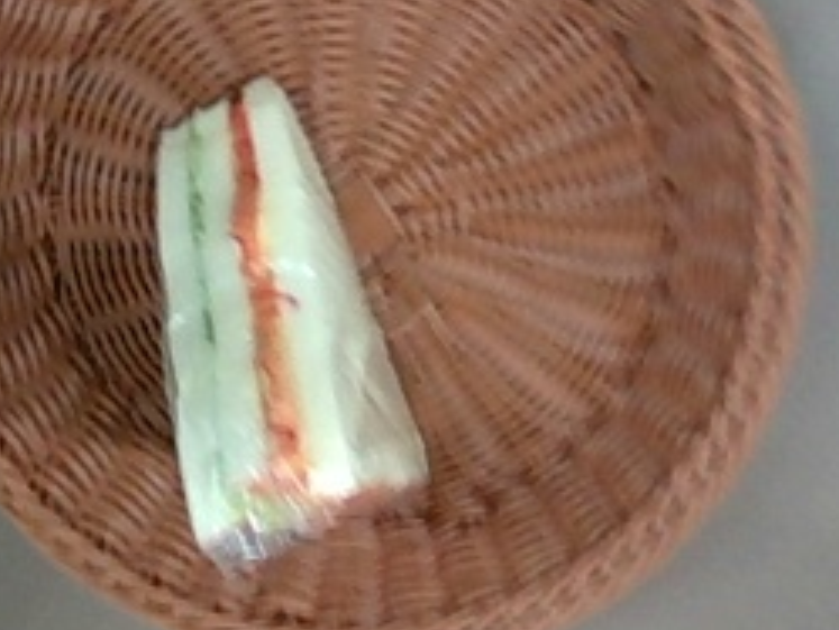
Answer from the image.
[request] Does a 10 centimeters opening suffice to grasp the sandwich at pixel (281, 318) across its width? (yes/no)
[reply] yes
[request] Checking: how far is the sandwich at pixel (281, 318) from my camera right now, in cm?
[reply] Its depth is about 38.0 centimeters.
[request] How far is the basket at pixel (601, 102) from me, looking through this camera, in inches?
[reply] I'd estimate 17.3 inches.
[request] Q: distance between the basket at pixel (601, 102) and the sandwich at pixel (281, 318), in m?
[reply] Close to 0.135 meters.
